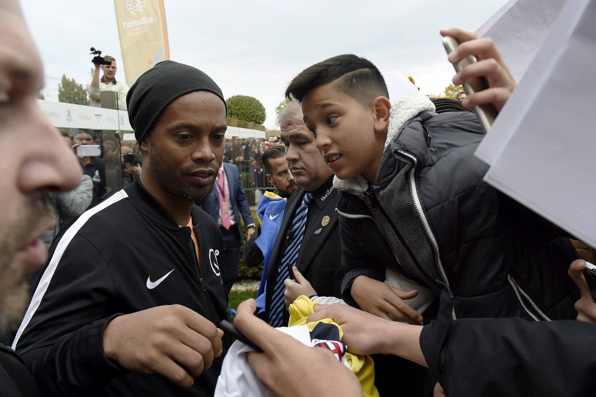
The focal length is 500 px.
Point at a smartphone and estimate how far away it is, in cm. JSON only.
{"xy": [473, 86], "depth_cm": 70.8}
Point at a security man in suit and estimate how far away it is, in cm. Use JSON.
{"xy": [305, 221], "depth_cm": 165.9}
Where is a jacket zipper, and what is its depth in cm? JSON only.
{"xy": [426, 223], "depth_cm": 86.2}
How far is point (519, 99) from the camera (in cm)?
56.2
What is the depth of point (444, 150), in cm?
90.4
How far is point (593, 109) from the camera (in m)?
0.550
